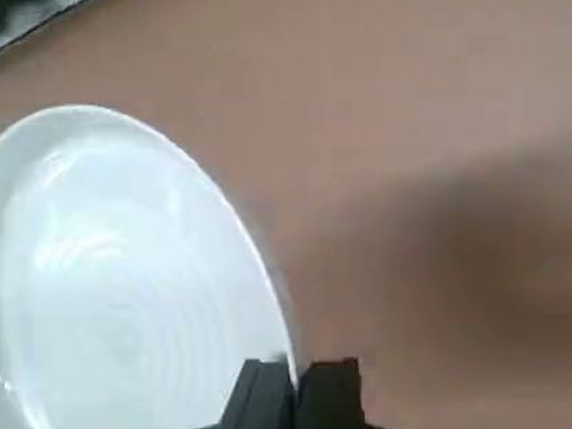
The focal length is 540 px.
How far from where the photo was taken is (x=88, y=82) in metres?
0.72

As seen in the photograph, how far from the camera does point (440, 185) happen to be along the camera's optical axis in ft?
1.57

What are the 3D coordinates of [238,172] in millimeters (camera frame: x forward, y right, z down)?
(606, -51, -47)

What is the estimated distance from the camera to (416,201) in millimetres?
493

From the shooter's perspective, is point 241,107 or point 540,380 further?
point 241,107

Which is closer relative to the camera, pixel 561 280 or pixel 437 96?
pixel 561 280

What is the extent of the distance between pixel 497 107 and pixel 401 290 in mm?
190

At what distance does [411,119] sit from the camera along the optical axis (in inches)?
19.25

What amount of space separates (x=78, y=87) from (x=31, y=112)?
0.11 metres

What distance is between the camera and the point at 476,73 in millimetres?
451

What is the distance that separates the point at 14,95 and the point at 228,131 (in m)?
0.40

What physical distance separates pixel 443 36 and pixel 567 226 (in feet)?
0.64

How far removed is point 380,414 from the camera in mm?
538

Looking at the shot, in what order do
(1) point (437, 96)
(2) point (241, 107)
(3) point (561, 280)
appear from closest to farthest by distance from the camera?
(3) point (561, 280), (1) point (437, 96), (2) point (241, 107)

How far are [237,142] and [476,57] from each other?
271 mm

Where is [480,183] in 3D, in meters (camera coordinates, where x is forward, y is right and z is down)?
(0.459, 0.171, -0.028)

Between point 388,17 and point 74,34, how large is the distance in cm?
44.4

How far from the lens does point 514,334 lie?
17.94 inches

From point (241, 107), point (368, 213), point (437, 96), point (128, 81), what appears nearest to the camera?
point (437, 96)

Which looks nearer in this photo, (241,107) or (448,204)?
(448,204)

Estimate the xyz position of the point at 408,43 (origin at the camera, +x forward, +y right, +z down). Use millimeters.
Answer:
(482, 111, -155)

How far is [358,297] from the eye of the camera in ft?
1.76

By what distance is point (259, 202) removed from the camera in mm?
594
